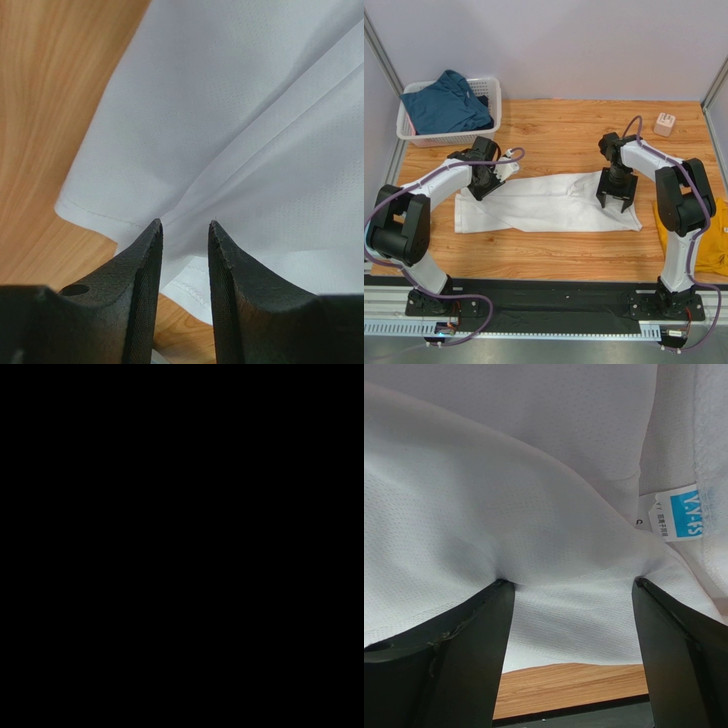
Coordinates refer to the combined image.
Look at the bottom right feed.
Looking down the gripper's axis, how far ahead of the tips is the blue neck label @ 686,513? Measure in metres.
It's 0.007 m.
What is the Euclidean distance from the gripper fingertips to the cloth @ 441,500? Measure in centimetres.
Looks like 6.6 cm.
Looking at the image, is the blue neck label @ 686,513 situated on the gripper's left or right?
Right, no doubt.
